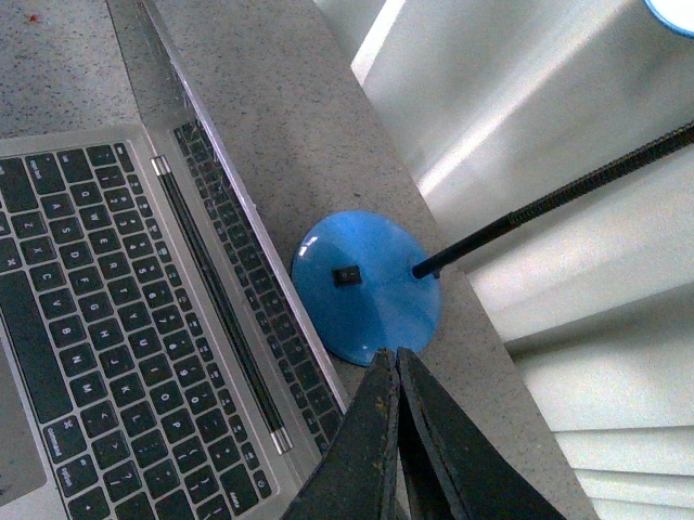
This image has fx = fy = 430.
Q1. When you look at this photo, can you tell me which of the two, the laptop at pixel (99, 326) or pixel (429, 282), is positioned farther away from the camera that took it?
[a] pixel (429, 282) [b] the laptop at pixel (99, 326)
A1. [a]

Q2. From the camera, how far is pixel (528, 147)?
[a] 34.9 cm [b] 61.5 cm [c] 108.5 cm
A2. [a]

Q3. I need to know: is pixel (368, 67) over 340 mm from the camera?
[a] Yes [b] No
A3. [a]

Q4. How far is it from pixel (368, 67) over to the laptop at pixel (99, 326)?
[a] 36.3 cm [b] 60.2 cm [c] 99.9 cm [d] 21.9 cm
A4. [a]

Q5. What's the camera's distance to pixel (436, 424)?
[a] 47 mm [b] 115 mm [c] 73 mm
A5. [c]

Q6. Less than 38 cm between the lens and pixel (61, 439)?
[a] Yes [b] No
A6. [a]

